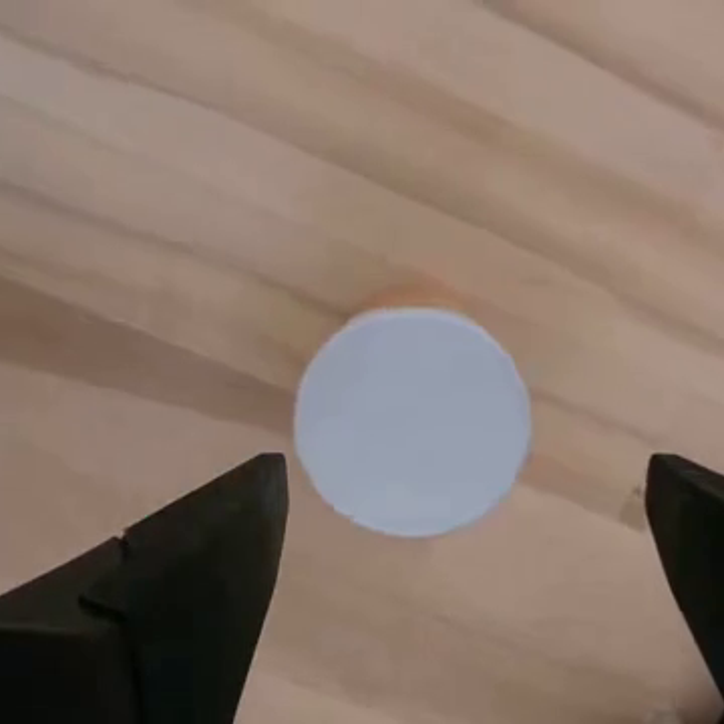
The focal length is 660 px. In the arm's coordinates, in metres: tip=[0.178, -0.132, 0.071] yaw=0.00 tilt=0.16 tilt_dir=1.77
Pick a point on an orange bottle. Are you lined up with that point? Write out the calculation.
Orange bottle: at (413, 419)
Where the gripper would land: (470, 448)
Error right in the image ≈ -0.011 m
Error up in the image ≈ 0.006 m
Image right, in the arm's axes = (cos(yaw), sin(yaw)) = (cos(0.00), sin(0.00)) = (1.000, 0.000)
Image up, in the arm's axes = (-sin(yaw), cos(yaw)) = (0.000, 1.000)
Move = error right * image right + error up * image up = -0.011 * (1.000, 0.000) + 0.006 * (0.000, 1.000) = (-0.011, 0.006) m
Target = tip + move = (0.178, -0.132) + (-0.011, 0.006) = (0.167, -0.126) m
Length of the move = sqrt((-0.011)^2 + 0.006^2) = 0.013 m
Lined up (within 0.02 m)? 0.013 < 0.02, so yes
